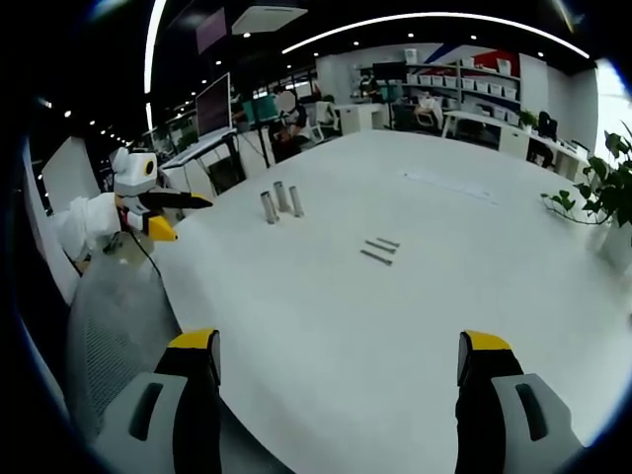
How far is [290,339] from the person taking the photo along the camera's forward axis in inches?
8.63

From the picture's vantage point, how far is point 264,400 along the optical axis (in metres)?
0.162

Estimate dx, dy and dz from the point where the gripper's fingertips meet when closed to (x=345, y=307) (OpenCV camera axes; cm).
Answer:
(1.6, 1.8, 11.8)

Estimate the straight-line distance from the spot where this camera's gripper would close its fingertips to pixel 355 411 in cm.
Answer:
10.1

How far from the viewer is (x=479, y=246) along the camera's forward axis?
0.912 feet

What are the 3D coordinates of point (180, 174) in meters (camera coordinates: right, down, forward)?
(-1.384, -0.629, 1.526)

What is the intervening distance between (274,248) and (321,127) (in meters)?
3.257

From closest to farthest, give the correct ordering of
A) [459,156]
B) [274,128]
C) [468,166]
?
1. [468,166]
2. [459,156]
3. [274,128]

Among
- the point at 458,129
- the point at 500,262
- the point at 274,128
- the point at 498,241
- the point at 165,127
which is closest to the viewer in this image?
the point at 500,262

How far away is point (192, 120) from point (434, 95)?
5.914 meters

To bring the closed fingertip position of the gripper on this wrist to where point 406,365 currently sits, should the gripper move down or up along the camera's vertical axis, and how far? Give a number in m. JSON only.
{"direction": "down", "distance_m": 0.064}

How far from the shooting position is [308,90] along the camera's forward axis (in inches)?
194.70

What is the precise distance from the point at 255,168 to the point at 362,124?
200.2 centimetres

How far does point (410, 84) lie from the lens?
378.3 centimetres

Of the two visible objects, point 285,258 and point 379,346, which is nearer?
point 379,346

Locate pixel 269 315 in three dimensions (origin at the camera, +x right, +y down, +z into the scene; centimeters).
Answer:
(-7.5, 9.4, 24.8)

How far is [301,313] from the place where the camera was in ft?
0.805

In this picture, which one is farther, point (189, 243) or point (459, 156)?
point (459, 156)

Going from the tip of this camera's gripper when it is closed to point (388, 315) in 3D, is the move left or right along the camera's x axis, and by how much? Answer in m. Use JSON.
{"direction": "right", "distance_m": 0.065}

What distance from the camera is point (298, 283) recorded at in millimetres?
283

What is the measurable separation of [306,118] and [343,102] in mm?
3601

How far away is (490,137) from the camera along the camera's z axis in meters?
2.592

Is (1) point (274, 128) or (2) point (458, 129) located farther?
(2) point (458, 129)

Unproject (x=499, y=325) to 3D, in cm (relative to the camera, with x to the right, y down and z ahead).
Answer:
(20.5, 10.1, 17.4)

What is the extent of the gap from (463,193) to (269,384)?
0.519 meters

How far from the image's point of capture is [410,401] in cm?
14.3

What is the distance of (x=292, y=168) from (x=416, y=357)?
0.654m
